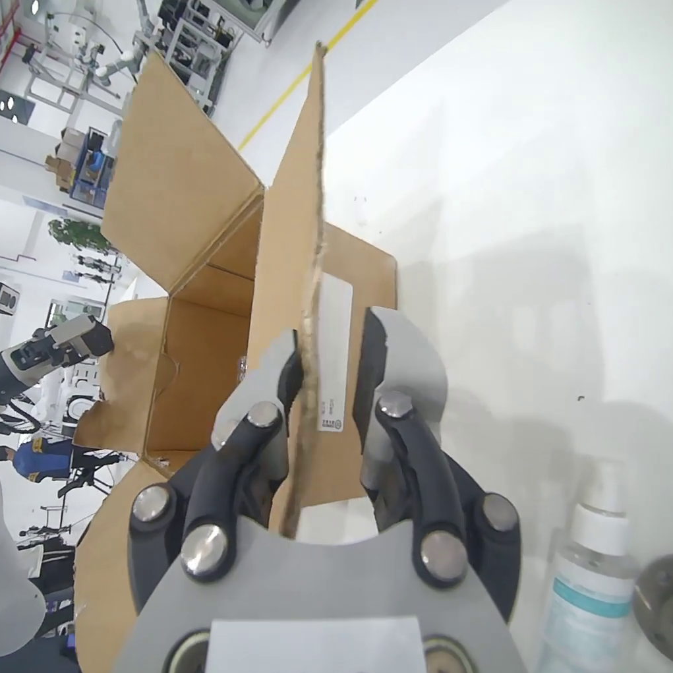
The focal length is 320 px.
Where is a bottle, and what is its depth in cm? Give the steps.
Pixel: (594, 571)
Edge pixels: (550, 574), (632, 590)
Apparent size = sqrt((632 - 550)^2 + (590 - 574)^2) = 84 px
True size: about 3.9 cm
Distance from the camera = focal length * true size / apparent size = 320 * 3.9 / 84 = 14.9 cm
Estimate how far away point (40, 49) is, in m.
4.30
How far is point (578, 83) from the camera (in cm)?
21.9
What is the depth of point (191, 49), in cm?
411.3
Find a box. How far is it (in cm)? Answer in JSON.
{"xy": [230, 247], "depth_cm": 34.9}
